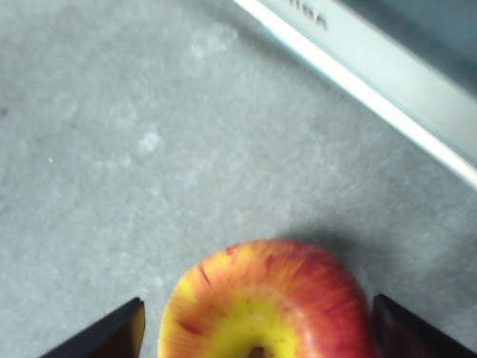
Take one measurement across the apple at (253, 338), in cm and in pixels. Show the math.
Physical span ≈ 6.2 cm
Endpoints: (159, 338), (373, 338)
Span in the image = 373 - 159 = 214 px
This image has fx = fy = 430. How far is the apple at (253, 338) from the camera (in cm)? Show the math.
Depth = focal length * physical span / span in the image = 430 * 6.2 / 214 = 12.5 cm
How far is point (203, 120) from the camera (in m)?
0.205
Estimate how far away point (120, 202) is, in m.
0.204
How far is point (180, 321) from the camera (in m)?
0.127
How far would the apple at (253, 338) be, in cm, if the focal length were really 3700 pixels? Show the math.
Depth = focal length * physical span / span in the image = 3700 * 6.2 / 214 = 107.2 cm
